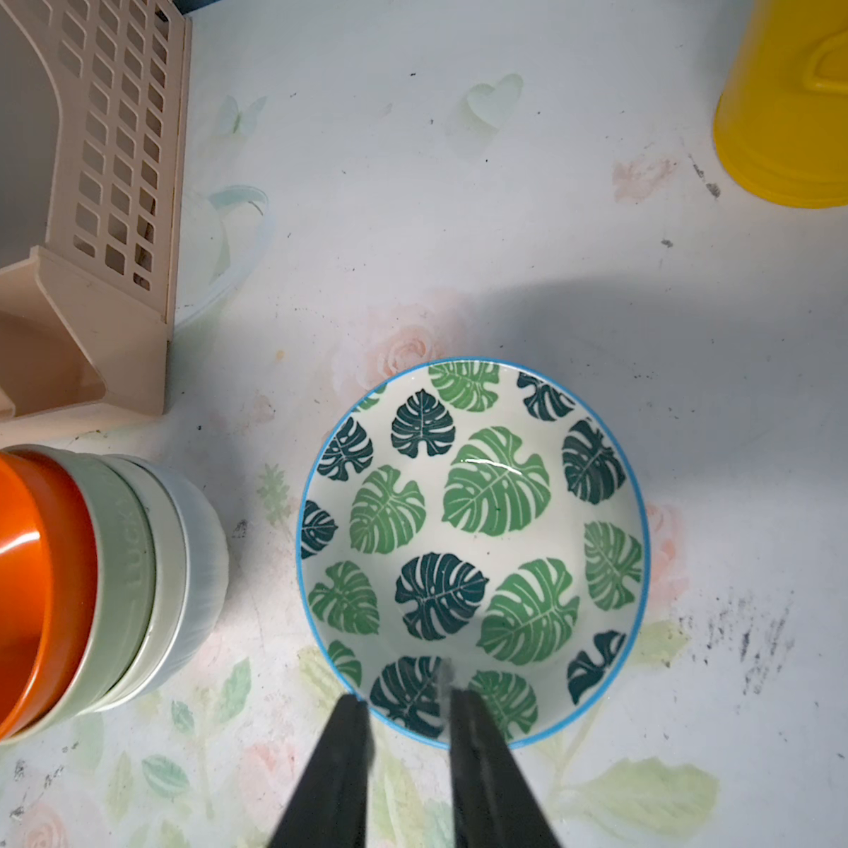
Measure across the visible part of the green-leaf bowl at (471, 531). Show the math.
Physical size ~ 12.2 cm
Opposite edges: (298, 553), (648, 553)
Size in pixels = 648 - 298 = 350 px
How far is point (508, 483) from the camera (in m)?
0.21
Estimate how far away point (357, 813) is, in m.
0.07
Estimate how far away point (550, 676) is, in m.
0.16
